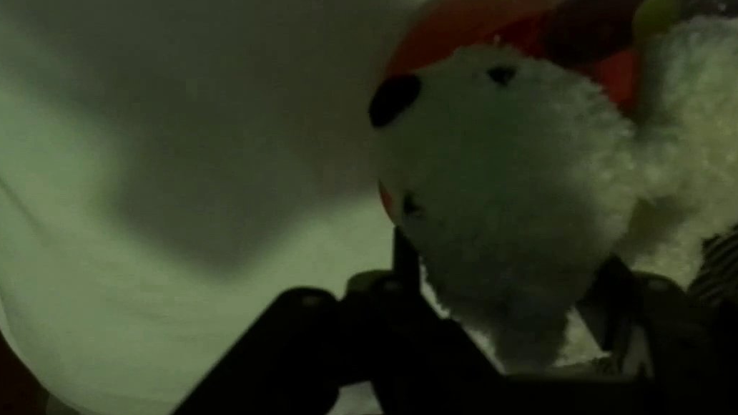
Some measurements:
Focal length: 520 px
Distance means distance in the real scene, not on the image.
Input: Let me check the distance from pixel (62, 271) to pixel (169, 189).
Output: 7.1 cm
Input: Let me check the distance from pixel (17, 171) to pixel (96, 21).
Output: 7.4 cm
Input: Let me check the distance from pixel (272, 13) to pixel (222, 202).
Output: 9.0 cm
